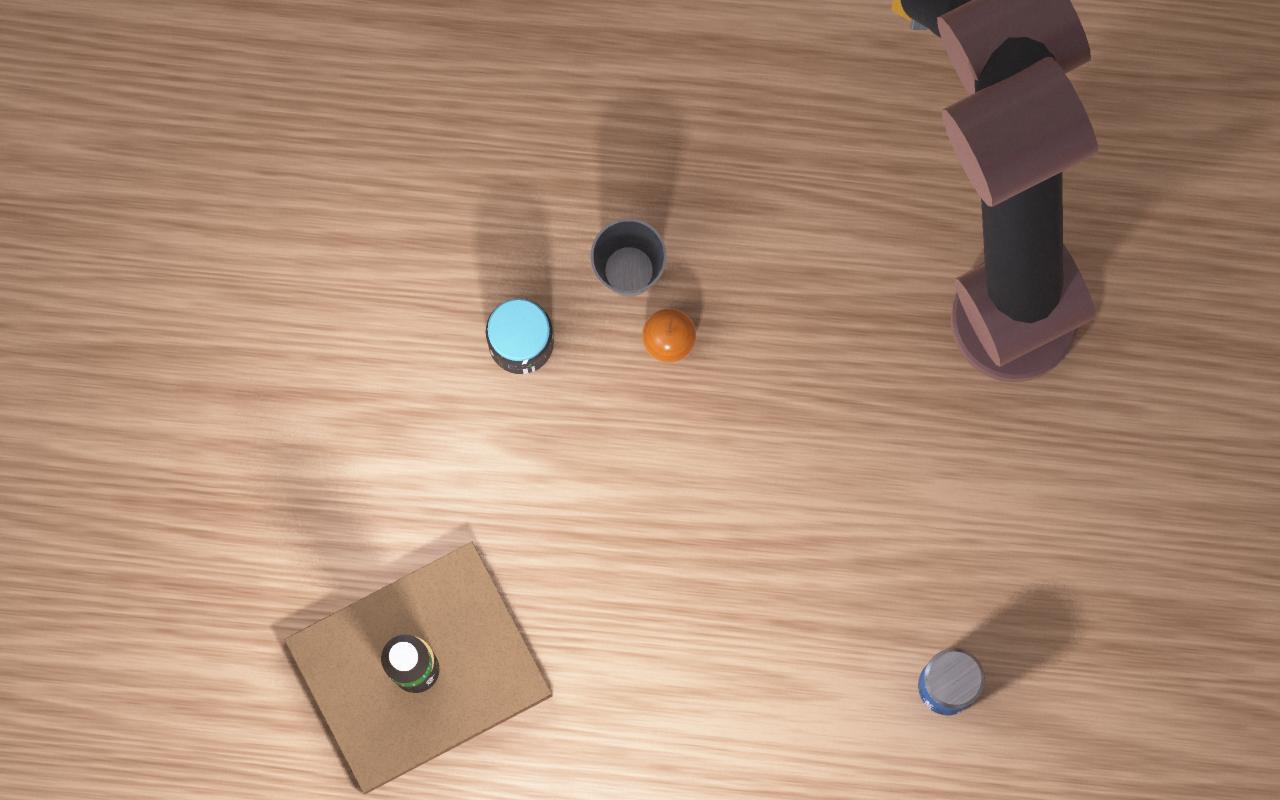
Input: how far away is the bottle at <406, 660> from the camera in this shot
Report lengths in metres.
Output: 4.70 m
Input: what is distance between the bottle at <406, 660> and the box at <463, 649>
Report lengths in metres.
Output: 0.25 m
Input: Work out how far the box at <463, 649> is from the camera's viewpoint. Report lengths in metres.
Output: 4.94 m
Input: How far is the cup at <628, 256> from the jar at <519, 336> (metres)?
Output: 0.19 m
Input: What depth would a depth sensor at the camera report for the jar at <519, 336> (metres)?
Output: 4.92 m
